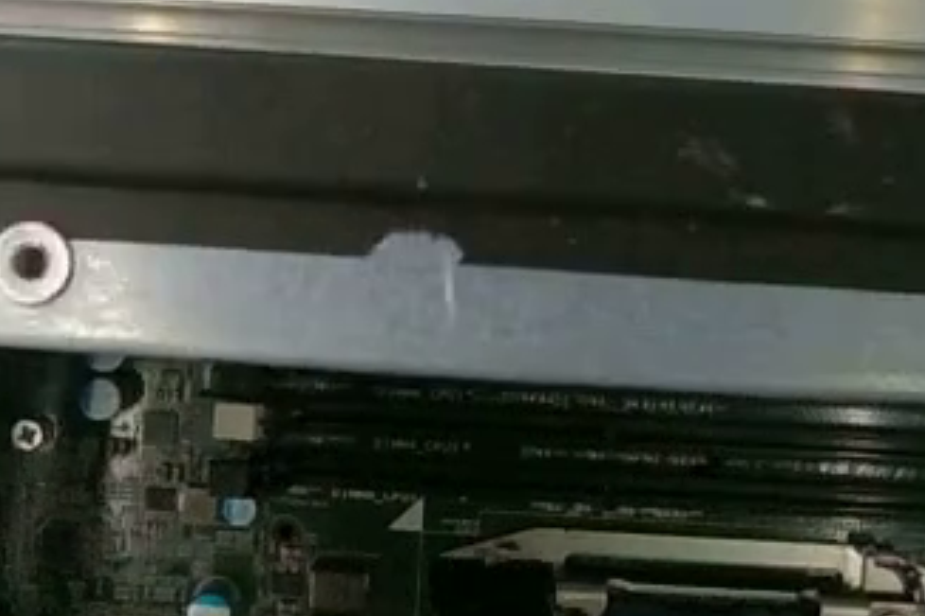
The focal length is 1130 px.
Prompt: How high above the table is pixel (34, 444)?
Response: It's 23 mm up.

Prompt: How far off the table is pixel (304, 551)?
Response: It's 22 mm up.

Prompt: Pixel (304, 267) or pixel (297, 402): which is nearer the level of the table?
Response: Pixel (297, 402) is lower.

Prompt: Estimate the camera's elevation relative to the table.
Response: The camera is at 238 mm.

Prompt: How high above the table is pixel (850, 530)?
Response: Its height is 24 mm.

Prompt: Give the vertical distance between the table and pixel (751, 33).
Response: Its height is 0 mm.

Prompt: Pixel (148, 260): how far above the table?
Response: It's 171 mm up.

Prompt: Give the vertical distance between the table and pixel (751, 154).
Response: Its height is 172 mm.

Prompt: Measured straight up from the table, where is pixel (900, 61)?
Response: It's 0 mm up.

